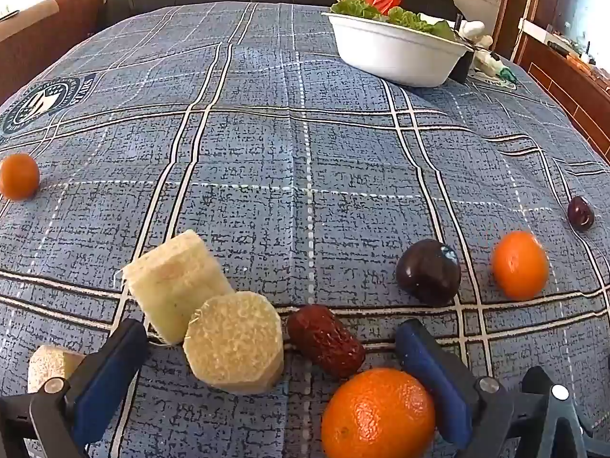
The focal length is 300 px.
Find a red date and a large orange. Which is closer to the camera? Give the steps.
Red date: at (325, 347), depth ~ 9.4 cm
Large orange: at (379, 423), depth ~ 6.8 cm
Depths: 6.8 < 9.4
Answer: large orange
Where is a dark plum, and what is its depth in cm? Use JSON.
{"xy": [429, 271], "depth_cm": 10.7}
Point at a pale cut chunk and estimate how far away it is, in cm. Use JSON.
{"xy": [234, 343], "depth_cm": 8.0}
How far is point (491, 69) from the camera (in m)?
0.27
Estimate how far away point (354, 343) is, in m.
0.10
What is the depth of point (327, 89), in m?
0.22
